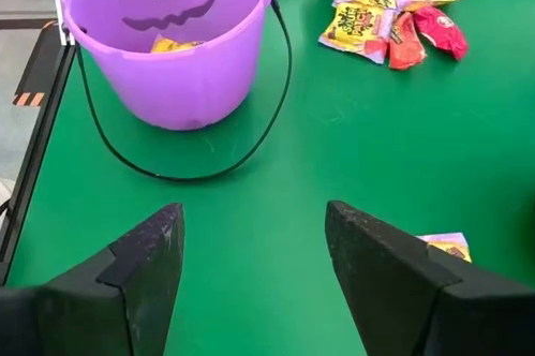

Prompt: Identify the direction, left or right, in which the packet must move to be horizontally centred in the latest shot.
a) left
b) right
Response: a

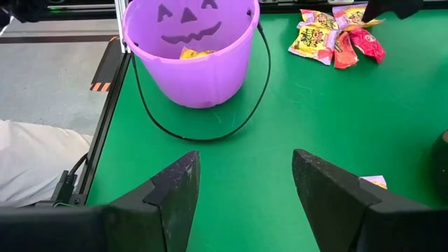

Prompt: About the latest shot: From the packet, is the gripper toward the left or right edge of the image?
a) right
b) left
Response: b

